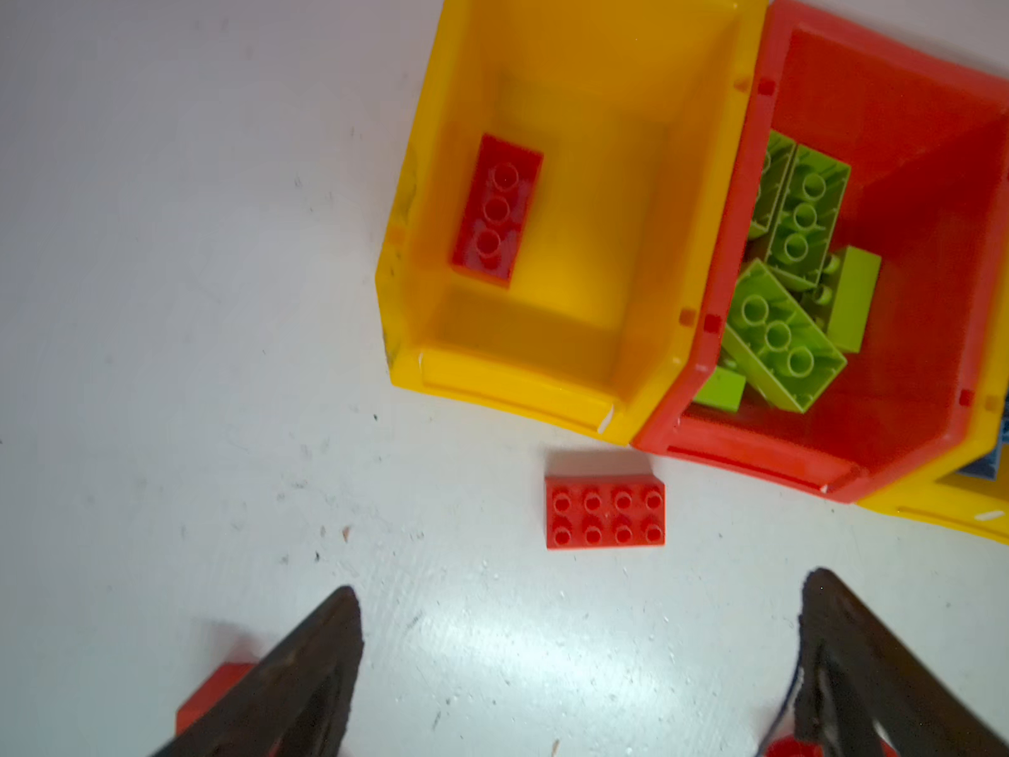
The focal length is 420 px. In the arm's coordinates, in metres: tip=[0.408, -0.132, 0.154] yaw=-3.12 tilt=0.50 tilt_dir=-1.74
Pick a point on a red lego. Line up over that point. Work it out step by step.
Red lego: pixel (606, 511)
Where the gripper would land: (514, 476)
Error right in the image: about 0.048 m
Error up in the image: about -0.015 m
Image right, in the arm's axes = (cos(yaw), sin(yaw)) = (cos(-3.12), sin(-3.12)) = (-1.000, -0.022)
Image up, in the arm's axes = (-sin(yaw), cos(yaw)) = (0.022, -1.000)
Move = error right * image right + error up * image up = 0.048 * (-1.000, -0.022) + (-0.015) * (0.022, -1.000) = (-0.048, 0.014) m
Target = tip + move = (0.408, -0.132) + (-0.048, 0.014) = (0.360, -0.118) m
Distance to move = sqrt((-0.048)^2 + 0.014^2) = 0.050 m
Lined up already (within 0.02 m)? 0.050 >= 0.02, so no
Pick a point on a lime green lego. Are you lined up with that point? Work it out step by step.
Lime green lego: pixel (787, 358)
Where the gripper would land: (514, 476)
Error right in the image: about 0.125 m
Error up in the image: about 0.058 m
Image right, in the arm's axes = (cos(yaw), sin(yaw)) = (cos(-3.12), sin(-3.12)) = (-1.000, -0.022)
Image up, in the arm's axes = (-sin(yaw), cos(yaw)) = (0.022, -1.000)
Move = error right * image right + error up * image up = 0.125 * (-1.000, -0.022) + 0.058 * (0.022, -1.000) = (-0.124, -0.061) m
Target = tip + move = (0.408, -0.132) + (-0.124, -0.061) = (0.284, -0.193) m
Distance to move = sqrt((-0.124)^2 + (-0.061)^2) = 0.138 m
Lined up (within 0.02 m)? 0.138 >= 0.02, so no
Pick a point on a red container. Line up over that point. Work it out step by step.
Red container: pixel (926, 124)
Where the gripper would land: (514, 476)
Error right in the image: about 0.185 m
Error up in the image: about 0.157 m
Image right, in the arm's axes = (cos(yaw), sin(yaw)) = (cos(-3.12), sin(-3.12)) = (-1.000, -0.022)
Image up, in the arm's axes = (-sin(yaw), cos(yaw)) = (0.022, -1.000)
Move = error right * image right + error up * image up = 0.185 * (-1.000, -0.022) + 0.157 * (0.022, -1.000) = (-0.182, -0.161) m
Target = tip + move = (0.408, -0.132) + (-0.182, -0.161) = (0.226, -0.293) m
Distance to move = sqrt((-0.182)^2 + (-0.161)^2) = 0.243 m
Lined up already (within 0.02 m)? 0.243 >= 0.02, so no
